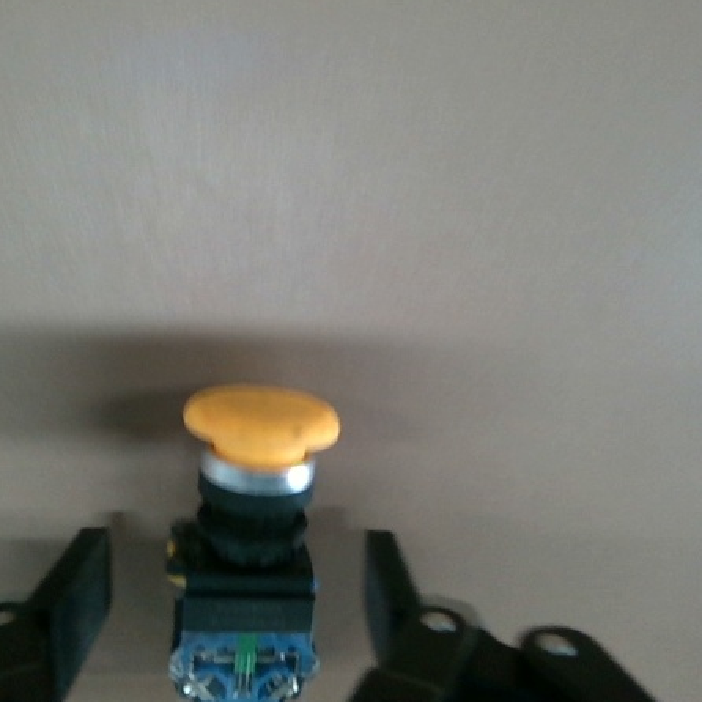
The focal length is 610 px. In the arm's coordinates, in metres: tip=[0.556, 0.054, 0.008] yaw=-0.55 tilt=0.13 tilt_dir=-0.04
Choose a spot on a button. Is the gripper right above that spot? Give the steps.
Button: pixel (251, 542)
Spot straight below the gripper: (240, 559)
Gap right in the picture ≈ 0.002 m
Gap up in the picture ≈ 0.013 m
Picture right, in the arm's axes = (cos(yaw), sin(yaw)) = (cos(-0.55), sin(-0.55)) = (0.853, -0.523)
Picture up, in the arm's axes = (-sin(yaw), cos(yaw)) = (0.523, 0.853)
Move = gap right × picture right + gap up × picture up = 0.002 × (0.853, -0.523) + 0.013 × (0.523, 0.853) = (0.009, 0.010) m
Goal = tip + move = (0.556, 0.054) + (0.009, 0.010) = (0.565, 0.064) m
Distance to move = √(0.009² + 0.010²) = 0.013 m
Lined up (within 0.02 m)? 0.013 < 0.02, so yes
